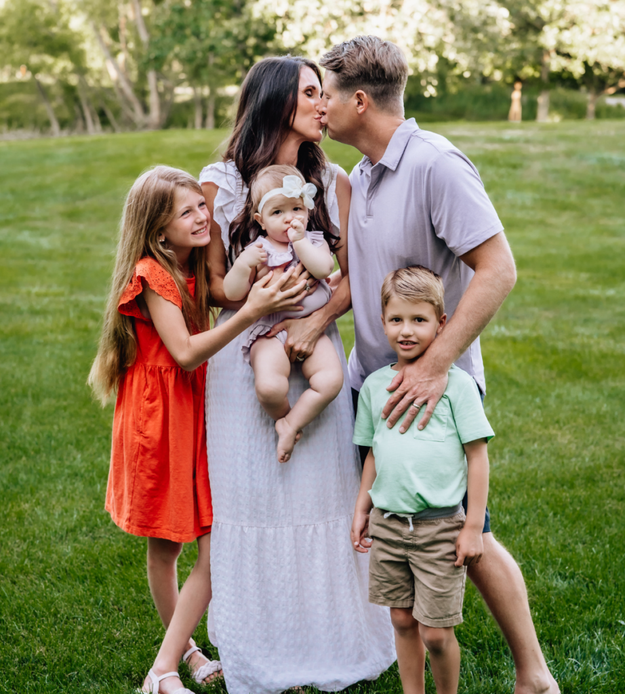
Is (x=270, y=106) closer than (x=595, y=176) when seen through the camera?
Yes

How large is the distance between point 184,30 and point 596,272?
2039 cm

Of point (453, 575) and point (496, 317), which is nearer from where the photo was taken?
point (453, 575)

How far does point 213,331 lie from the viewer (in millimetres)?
2598

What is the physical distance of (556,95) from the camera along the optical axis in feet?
117

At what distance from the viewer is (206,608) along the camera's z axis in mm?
2926

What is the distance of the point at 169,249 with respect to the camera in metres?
2.79

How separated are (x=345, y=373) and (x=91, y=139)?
67.0 feet

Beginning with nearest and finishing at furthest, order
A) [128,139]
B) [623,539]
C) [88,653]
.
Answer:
[88,653]
[623,539]
[128,139]

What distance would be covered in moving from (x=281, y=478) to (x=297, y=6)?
21.6m

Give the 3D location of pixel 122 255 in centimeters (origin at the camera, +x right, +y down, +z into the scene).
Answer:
(-71, -34, 279)

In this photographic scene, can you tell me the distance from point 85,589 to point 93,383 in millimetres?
1200

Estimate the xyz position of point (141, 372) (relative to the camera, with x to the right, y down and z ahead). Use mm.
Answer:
(-645, 96, 2834)

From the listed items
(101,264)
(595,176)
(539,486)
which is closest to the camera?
(539,486)

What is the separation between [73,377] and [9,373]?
0.63 metres

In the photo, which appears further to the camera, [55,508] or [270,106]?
[55,508]

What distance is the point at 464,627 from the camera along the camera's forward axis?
10.6 ft

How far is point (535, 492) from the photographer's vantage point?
4.50 meters

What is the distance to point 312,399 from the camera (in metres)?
2.59

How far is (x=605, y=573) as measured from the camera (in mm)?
3570

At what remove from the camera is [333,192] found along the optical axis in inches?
110

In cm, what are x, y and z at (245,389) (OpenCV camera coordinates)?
(-24, 15, 272)

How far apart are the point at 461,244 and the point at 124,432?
4.66 ft
